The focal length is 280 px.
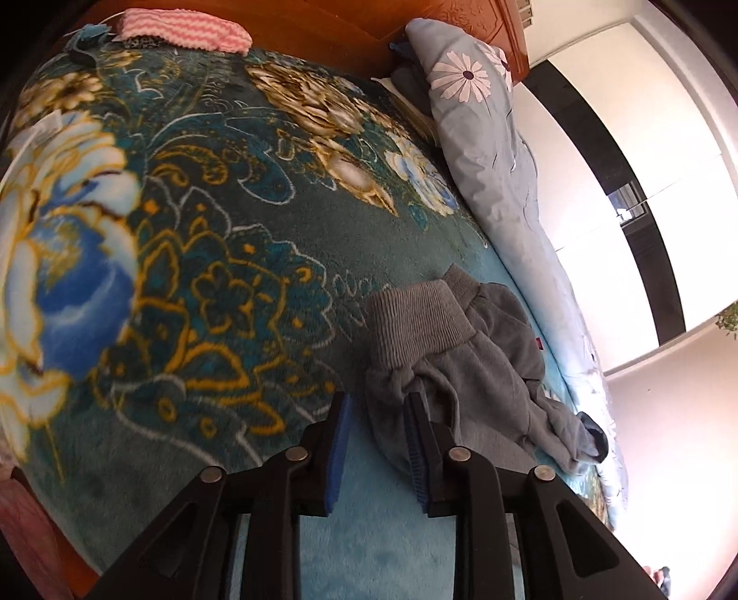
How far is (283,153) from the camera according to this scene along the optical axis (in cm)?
22.3

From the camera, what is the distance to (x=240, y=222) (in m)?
0.163

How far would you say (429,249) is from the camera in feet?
1.112

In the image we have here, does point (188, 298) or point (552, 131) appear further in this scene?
point (552, 131)

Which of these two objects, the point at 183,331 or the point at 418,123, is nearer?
the point at 183,331

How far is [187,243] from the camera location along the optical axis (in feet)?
0.430

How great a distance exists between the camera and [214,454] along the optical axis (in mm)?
102

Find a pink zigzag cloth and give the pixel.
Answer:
(184, 27)

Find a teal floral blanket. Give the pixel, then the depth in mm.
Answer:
(207, 230), 143 mm

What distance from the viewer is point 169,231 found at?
0.407 ft

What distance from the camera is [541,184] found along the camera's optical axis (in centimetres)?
137.4

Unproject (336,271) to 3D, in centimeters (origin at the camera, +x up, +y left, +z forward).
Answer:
(3.9, 2.8, 20.7)

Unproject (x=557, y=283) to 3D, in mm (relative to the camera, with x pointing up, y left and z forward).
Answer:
(128, -572, 742)

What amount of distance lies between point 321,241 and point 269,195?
0.056 metres

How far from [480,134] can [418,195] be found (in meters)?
0.254

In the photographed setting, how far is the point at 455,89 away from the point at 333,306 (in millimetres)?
534

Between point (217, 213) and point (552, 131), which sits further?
point (552, 131)

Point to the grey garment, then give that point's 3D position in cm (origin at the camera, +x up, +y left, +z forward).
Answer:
[488,369], at (-3.1, -8.1, 18.6)

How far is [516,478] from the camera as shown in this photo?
68 mm

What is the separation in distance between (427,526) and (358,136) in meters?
0.463
